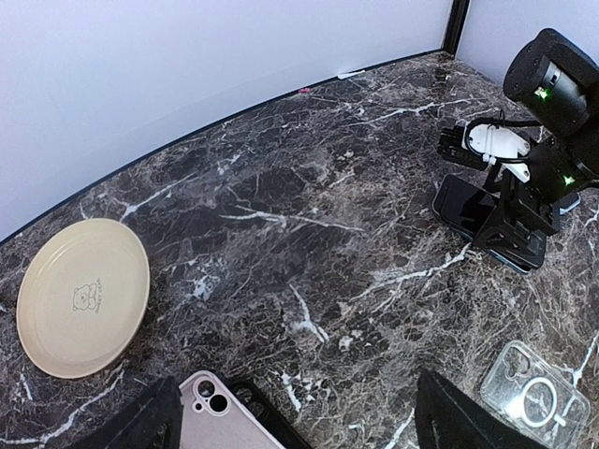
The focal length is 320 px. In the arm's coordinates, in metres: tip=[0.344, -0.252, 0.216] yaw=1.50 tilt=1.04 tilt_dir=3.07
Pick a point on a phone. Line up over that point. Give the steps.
Phone: pixel (217, 423)
Going straight down, the gripper lands at: (303, 414)
Error right in the picture ~ -0.073 m
Error up in the picture ~ -0.010 m
Picture right, in the arm's axes = (cos(yaw), sin(yaw)) = (cos(1.50), sin(1.50)) = (0.071, 0.997)
Picture up, in the arm's axes = (-sin(yaw), cos(yaw)) = (-0.997, 0.071)
Move = error right * picture right + error up * picture up = -0.073 * (0.071, 0.997) + (-0.010) * (-0.997, 0.071) = (0.005, -0.073) m
New position = tip + move = (0.344, -0.252) + (0.005, -0.073) = (0.349, -0.325) m
Distance to move = sqrt(0.005**2 + (-0.073)**2) = 0.073 m
Lined up to begin with (within 0.02 m)? 0.073 >= 0.02, so no
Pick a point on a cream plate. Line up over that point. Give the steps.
Cream plate: pixel (84, 292)
Going straight down, the gripper lands at: (303, 414)
Error right in the picture ~ -0.256 m
Error up in the picture ~ 0.116 m
Picture right, in the arm's axes = (cos(yaw), sin(yaw)) = (cos(1.50), sin(1.50)) = (0.071, 0.997)
Picture up, in the arm's axes = (-sin(yaw), cos(yaw)) = (-0.997, 0.071)
Move = error right * picture right + error up * picture up = -0.256 * (0.071, 0.997) + 0.116 * (-0.997, 0.071) = (-0.134, -0.247) m
New position = tip + move = (0.344, -0.252) + (-0.134, -0.247) = (0.210, -0.499) m
Distance to move = sqrt((-0.134)**2 + (-0.247)**2) = 0.281 m
Lined up to begin with (within 0.02 m)? 0.281 >= 0.02, so no
